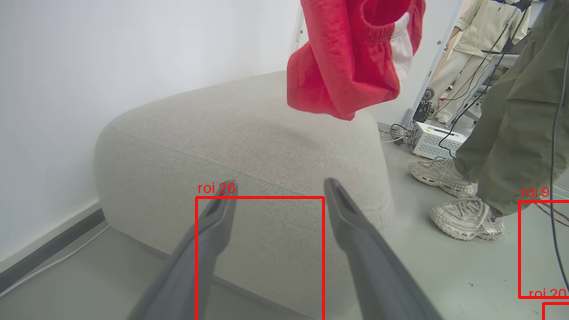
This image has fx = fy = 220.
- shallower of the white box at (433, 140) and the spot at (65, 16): spot at (65, 16)
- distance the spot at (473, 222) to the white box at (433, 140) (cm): 68.0
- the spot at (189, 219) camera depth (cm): 35.3
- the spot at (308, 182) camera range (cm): 31.8
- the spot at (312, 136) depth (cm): 40.0
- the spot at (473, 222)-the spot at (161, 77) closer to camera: spot at (161, 77)
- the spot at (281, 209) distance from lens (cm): 30.8
